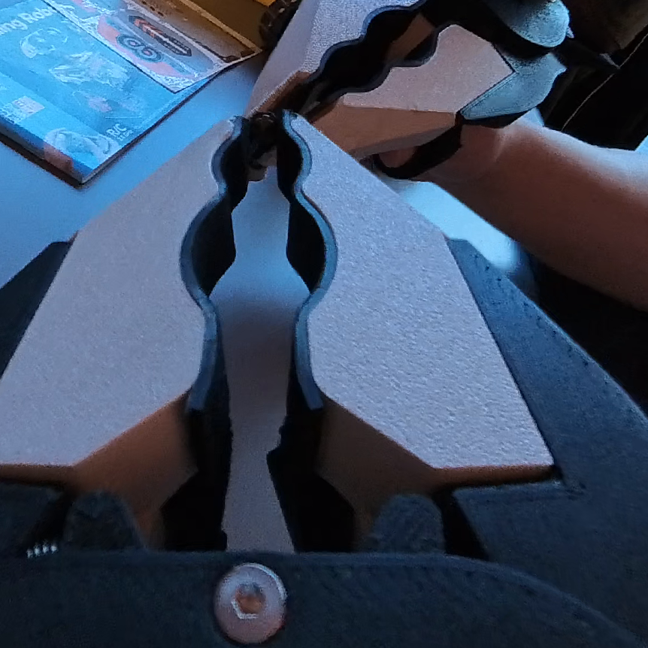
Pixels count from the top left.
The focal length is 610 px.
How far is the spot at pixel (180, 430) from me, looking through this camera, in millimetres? around 73 millimetres
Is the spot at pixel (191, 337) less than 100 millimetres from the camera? yes
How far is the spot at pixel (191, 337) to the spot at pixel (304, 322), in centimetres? around 1.5 centimetres
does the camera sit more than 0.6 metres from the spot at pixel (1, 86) no
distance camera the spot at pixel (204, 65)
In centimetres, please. around 39.1 centimetres
